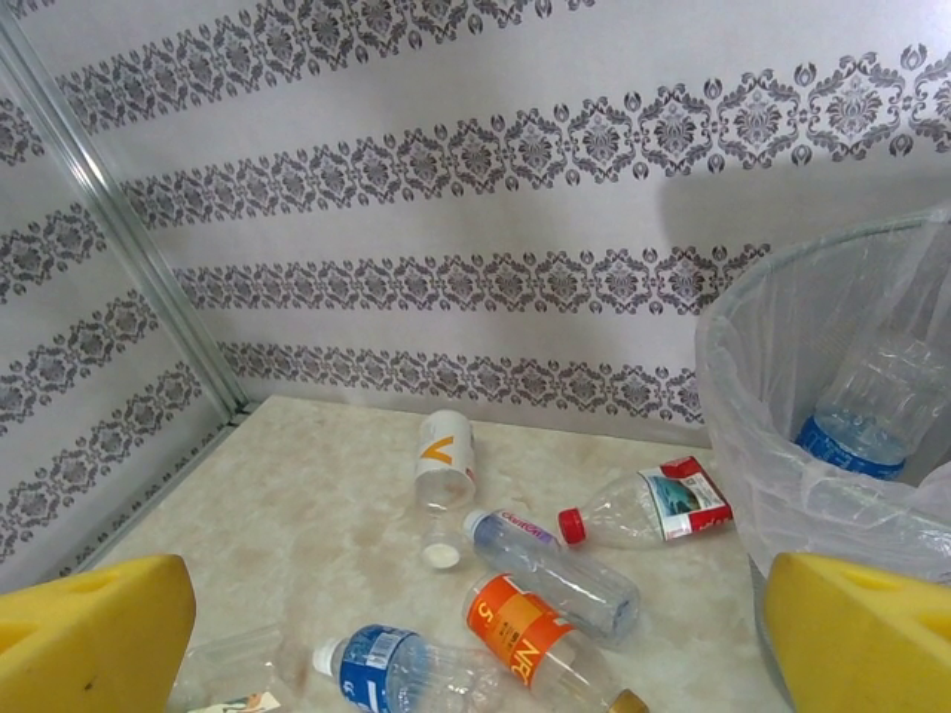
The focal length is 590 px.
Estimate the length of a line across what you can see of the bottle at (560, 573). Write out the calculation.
Real size: about 18.3 cm
Opposite edges: (472, 511), (632, 625)
Size in the image = sqrt((632 - 472)^2 + (625 - 511)^2) = 196 px
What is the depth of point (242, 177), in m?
0.690
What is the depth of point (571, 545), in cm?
56.7
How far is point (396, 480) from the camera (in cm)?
71.8
